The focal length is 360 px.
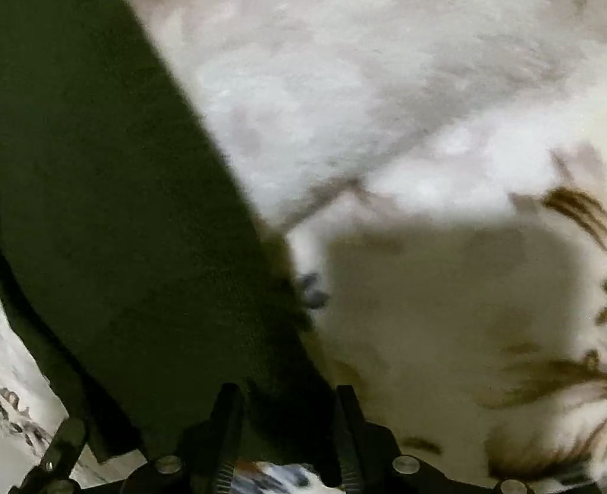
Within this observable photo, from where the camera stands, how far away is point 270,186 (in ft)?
0.337

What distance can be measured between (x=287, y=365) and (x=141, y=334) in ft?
0.235

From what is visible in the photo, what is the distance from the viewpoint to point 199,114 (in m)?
0.103

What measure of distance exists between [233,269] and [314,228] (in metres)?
0.032

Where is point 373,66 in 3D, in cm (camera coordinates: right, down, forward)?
(1.7, -4.4, 7.9)

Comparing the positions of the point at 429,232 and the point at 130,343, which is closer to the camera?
the point at 429,232

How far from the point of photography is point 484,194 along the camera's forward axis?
81mm

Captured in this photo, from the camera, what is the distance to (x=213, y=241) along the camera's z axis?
0.384 feet

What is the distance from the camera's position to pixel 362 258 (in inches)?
3.97

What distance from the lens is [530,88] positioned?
67 millimetres

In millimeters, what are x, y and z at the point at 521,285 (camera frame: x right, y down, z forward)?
(57, 8, 82)

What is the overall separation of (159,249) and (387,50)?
0.330ft

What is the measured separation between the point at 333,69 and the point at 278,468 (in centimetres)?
16.6

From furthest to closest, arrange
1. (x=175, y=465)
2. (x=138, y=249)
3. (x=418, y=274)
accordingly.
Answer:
(x=138, y=249) → (x=418, y=274) → (x=175, y=465)

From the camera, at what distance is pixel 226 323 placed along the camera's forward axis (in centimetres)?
12.6

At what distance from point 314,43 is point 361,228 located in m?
0.051

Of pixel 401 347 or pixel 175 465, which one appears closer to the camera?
pixel 175 465

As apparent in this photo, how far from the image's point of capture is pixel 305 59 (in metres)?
0.085

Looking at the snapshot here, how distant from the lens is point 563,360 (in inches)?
3.11

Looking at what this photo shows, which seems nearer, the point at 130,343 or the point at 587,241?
the point at 587,241

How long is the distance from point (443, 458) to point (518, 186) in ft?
0.303

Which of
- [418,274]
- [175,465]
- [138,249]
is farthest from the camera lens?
[138,249]

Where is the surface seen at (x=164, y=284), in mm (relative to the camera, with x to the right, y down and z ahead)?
(-53, 14, 132)
